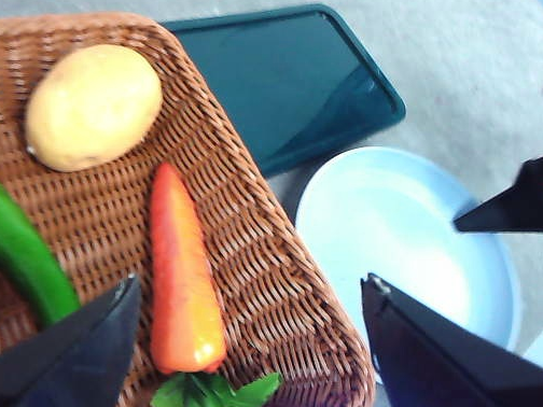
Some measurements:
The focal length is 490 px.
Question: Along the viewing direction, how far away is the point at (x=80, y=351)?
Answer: 0.080 m

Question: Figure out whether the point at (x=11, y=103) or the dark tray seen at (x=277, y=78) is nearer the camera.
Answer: the point at (x=11, y=103)

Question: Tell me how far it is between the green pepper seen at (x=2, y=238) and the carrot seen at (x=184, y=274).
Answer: 0.096 m

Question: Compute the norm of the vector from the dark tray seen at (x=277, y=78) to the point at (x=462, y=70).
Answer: 0.299 m

